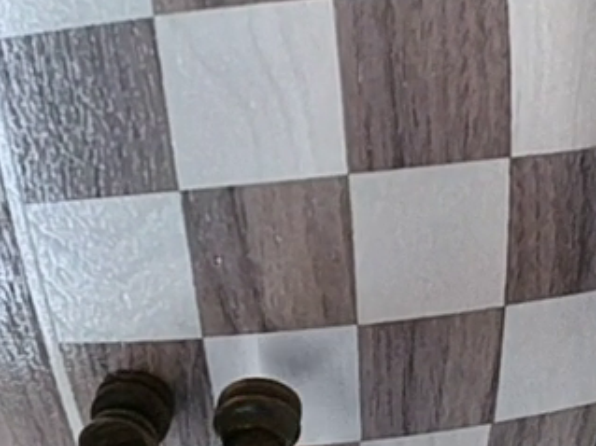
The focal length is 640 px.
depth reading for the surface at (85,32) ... 98 mm
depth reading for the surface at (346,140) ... 107 mm
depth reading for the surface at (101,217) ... 111 mm
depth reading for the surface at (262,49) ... 101 mm
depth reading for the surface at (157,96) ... 103 mm
